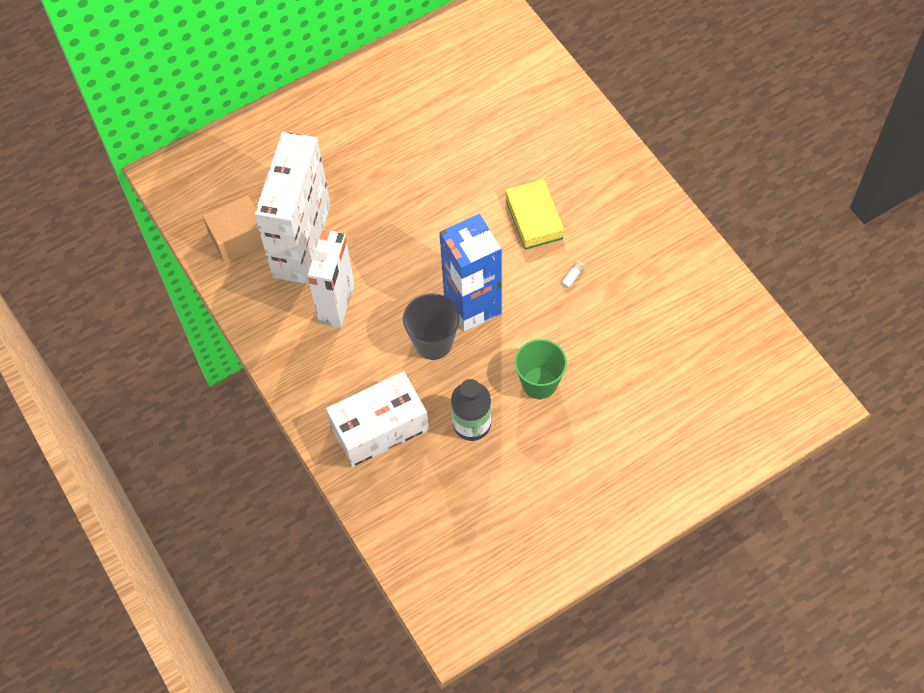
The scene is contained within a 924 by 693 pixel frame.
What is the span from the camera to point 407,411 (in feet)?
7.027

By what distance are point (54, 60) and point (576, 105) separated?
1.743 metres

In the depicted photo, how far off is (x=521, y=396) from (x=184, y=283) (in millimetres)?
907

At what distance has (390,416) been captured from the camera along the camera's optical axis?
7.018 feet

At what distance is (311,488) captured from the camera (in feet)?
10.179

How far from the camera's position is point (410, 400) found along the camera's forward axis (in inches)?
84.63

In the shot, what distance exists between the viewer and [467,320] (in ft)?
7.389

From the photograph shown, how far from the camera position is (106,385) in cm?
322.7

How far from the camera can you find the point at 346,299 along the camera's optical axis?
2.281 m

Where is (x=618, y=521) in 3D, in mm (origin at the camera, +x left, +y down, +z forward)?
(-235, 262, 2129)

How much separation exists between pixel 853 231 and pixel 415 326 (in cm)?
151.2

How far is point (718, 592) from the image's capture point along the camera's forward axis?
9.763 feet

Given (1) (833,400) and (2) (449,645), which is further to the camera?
(1) (833,400)

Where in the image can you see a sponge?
(534, 214)

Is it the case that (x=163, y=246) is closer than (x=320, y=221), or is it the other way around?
(x=320, y=221)

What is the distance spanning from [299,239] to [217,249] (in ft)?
0.666

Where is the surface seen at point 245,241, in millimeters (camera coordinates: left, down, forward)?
(355, -173, 2330)
